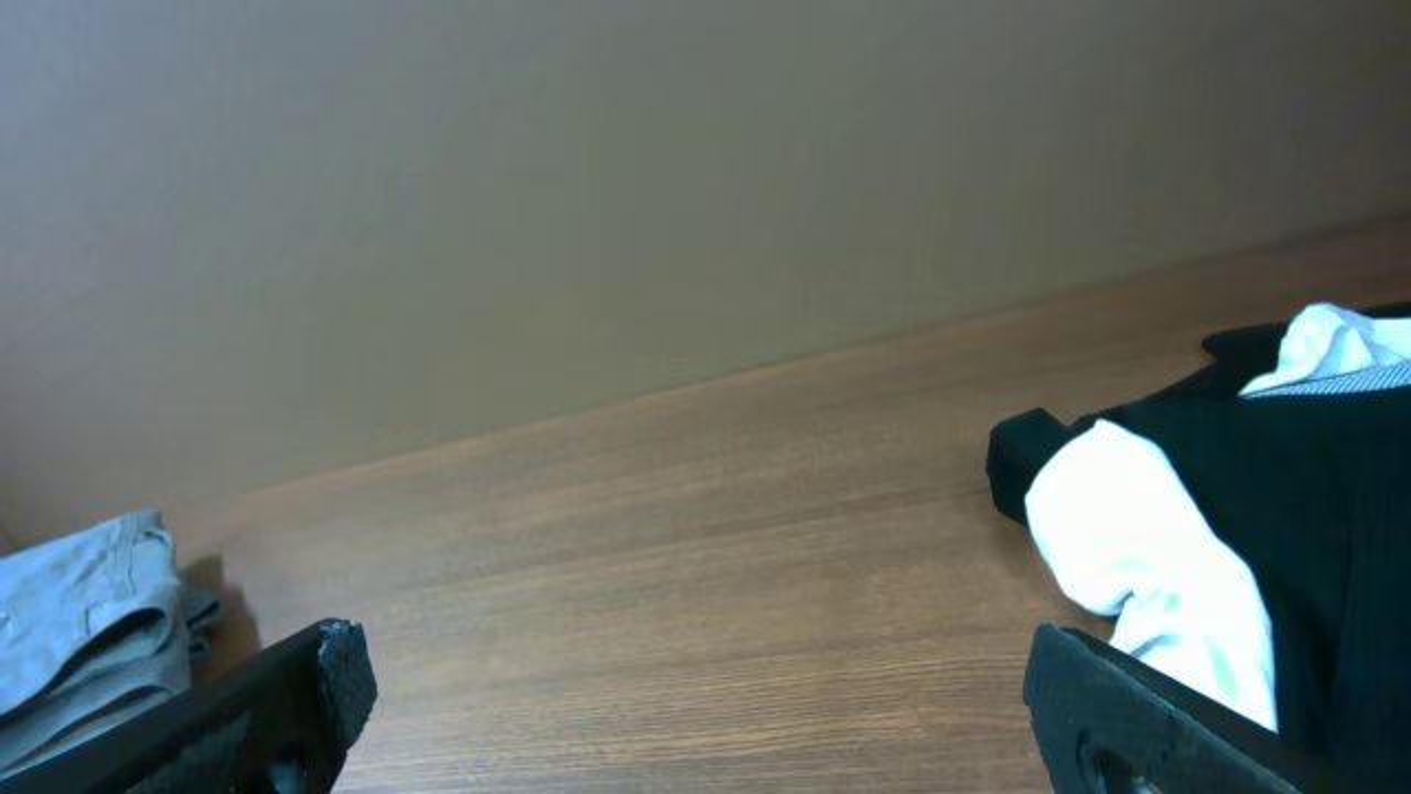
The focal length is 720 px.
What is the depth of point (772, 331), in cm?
61.7
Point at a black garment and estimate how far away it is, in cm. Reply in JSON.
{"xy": [1290, 464], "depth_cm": 31.0}
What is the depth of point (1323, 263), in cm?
48.7
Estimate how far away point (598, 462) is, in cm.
57.1
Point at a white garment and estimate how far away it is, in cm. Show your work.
Location: (1143, 565)
Edge pixels: (1115, 627), (1225, 546)
Size in the image = sqrt((1225 - 1115)^2 + (627 - 546)^2) = 137 px
Physical size ≈ 5.0 cm
Distance from the camera = focal length * physical size / size in the image = 720 * 5.0 / 137 = 26.3 cm
